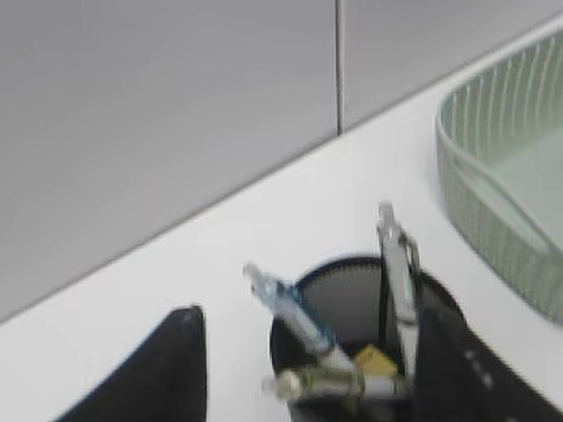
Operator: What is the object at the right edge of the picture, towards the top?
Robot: A pale green ribbed container
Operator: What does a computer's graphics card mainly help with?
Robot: Rendering images and video
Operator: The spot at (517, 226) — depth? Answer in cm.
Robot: 36.0
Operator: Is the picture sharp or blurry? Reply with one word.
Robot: Blurry
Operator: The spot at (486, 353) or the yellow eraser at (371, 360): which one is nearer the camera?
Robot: spot at (486, 353)
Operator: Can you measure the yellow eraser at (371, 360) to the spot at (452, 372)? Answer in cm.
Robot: 24.6
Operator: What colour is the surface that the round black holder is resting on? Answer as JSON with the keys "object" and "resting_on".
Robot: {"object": "round black holder", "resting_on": "white surface"}
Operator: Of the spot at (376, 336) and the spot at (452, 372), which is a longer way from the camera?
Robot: spot at (376, 336)
